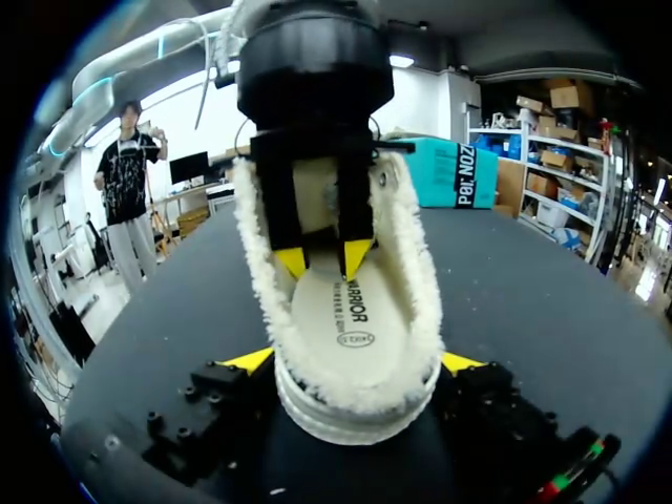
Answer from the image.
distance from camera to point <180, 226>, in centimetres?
214.3 centimetres

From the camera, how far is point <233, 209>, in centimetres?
48.6 centimetres

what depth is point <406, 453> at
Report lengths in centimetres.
6.8 centimetres

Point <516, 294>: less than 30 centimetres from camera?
Yes

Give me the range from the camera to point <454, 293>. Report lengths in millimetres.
170 millimetres

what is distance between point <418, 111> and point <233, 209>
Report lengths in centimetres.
381.9 centimetres

